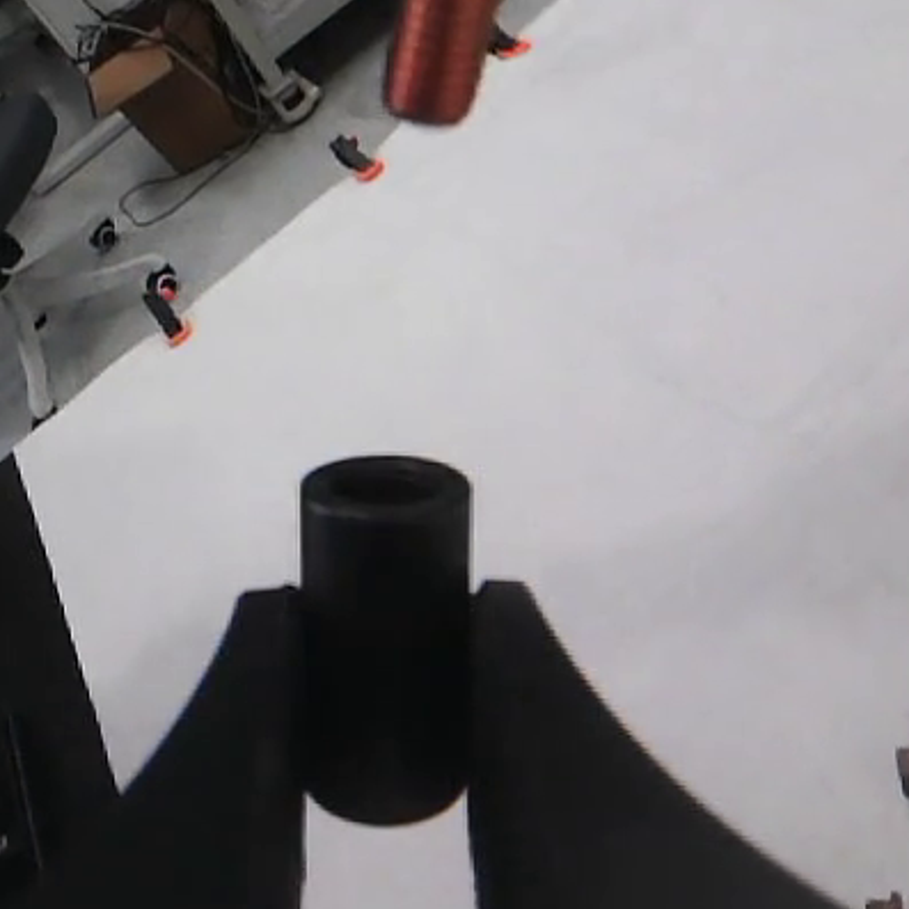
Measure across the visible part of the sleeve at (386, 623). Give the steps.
Physical size: about 3.5 cm
Endpoints: (386, 456), (386, 825)
Size in the image = 825 - 456 = 369 px
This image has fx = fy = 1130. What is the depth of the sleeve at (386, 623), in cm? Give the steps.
Depth = focal length * physical size / size in the image = 1130 * 3.5 / 369 = 10.7 cm
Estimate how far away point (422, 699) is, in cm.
10.8
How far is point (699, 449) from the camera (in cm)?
47.4
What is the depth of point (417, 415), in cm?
57.8
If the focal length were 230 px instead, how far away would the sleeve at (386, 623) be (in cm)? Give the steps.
Depth = focal length * physical size / size in the image = 230 * 3.5 / 369 = 2.2 cm
